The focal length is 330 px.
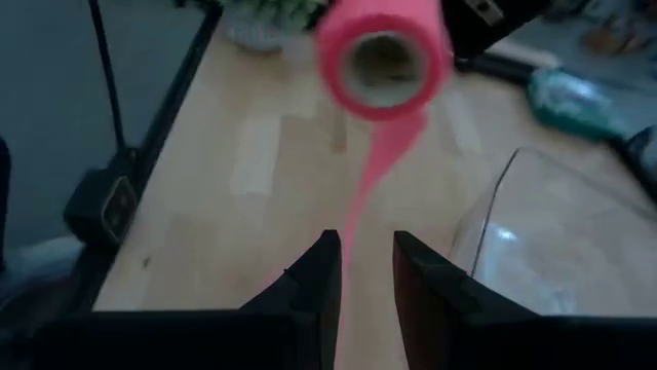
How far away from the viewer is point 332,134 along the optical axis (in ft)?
1.41

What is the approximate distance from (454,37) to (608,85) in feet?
12.11

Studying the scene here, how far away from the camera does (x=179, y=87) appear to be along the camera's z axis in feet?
1.34

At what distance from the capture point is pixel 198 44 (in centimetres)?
47.1

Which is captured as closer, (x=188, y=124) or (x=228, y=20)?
(x=188, y=124)

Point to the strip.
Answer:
[361, 195]

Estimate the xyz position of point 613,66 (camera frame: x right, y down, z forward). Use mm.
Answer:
(2762, -1192, 3248)

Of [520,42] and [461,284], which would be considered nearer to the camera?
[461,284]

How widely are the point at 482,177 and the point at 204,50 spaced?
42.5cm

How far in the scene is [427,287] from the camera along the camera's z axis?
0.07 m

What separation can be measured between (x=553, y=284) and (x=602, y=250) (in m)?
0.12

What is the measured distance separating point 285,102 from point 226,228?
204 mm

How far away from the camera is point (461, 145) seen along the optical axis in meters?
0.49

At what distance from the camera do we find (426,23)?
9.9cm

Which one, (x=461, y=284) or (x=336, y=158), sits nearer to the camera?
(x=461, y=284)

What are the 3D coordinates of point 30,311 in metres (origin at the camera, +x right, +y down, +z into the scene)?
(-0.214, 0.088, 0.234)

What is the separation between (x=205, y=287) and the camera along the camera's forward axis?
10.85 inches

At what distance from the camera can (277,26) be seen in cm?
44.9
